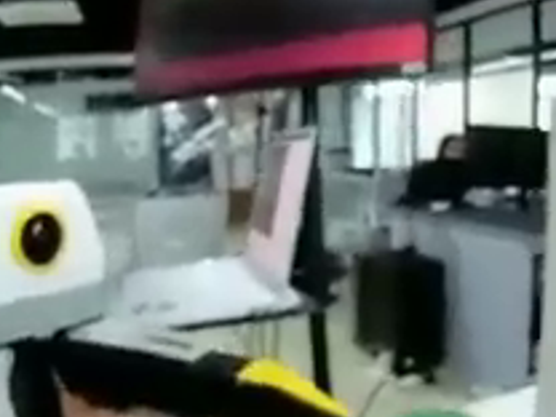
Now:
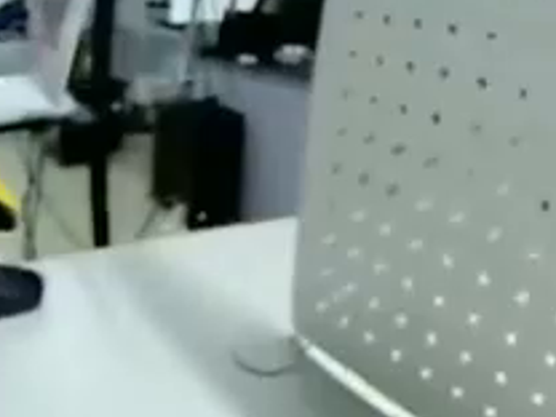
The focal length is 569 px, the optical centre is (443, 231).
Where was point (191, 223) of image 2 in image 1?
[398, 370]
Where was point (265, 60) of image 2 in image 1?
[457, 204]
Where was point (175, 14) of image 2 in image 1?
[357, 159]
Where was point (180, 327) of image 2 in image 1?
out of view
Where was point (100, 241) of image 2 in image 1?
hidden
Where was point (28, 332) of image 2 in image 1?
out of view
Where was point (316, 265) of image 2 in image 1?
out of view
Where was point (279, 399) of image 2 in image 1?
out of view
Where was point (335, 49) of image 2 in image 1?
out of view
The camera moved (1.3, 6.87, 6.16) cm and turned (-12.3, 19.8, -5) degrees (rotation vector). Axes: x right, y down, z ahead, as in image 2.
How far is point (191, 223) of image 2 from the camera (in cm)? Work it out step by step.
In image 1: (398, 370)
Lens distortion: too large to triangulate
Depth by eye ≈ 243.6 cm
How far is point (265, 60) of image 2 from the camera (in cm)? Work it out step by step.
In image 1: (457, 204)
Lens distortion: too large to triangulate
Depth by eye ≈ 270.6 cm
